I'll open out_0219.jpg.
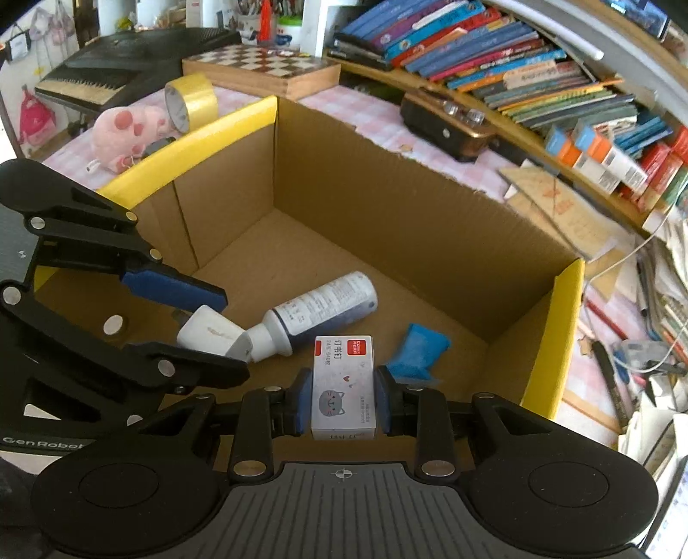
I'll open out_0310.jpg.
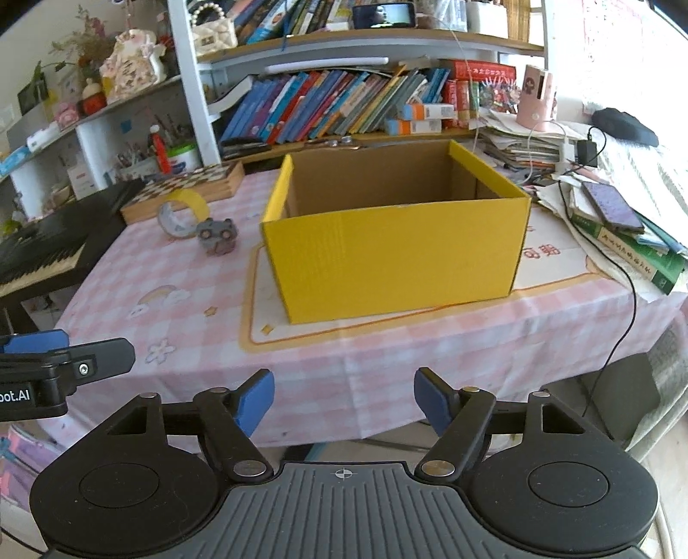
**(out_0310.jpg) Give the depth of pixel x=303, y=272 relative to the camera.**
It's roughly 11 inches from the lens.

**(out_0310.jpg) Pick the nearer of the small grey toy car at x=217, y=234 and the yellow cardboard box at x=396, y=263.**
The yellow cardboard box is nearer.

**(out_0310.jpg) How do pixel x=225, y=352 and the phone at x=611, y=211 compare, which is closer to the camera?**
Pixel x=225, y=352 is in front.

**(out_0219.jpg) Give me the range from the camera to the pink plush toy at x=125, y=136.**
Approximately 11 inches.

